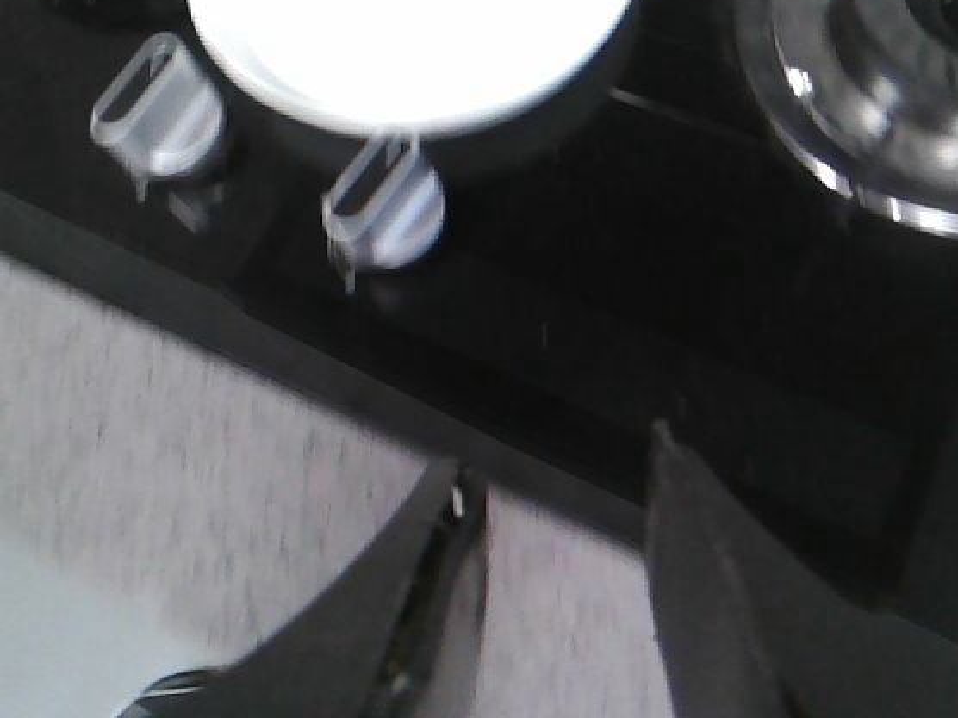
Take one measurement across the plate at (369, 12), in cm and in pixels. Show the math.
True size: about 17.2 cm
Edge pixels: (192, 13), (624, 13)
Apparent size = 624 - 192 = 432 px
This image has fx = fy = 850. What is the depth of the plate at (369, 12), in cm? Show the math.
Distance from the camera = focal length * true size / apparent size = 850 * 17.2 / 432 = 33.8 cm
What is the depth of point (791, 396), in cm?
28.2
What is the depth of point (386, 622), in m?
0.07
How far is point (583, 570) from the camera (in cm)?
27.0
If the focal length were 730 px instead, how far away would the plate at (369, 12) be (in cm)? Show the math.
Distance from the camera = focal length * true size / apparent size = 730 * 17.2 / 432 = 29.1 cm
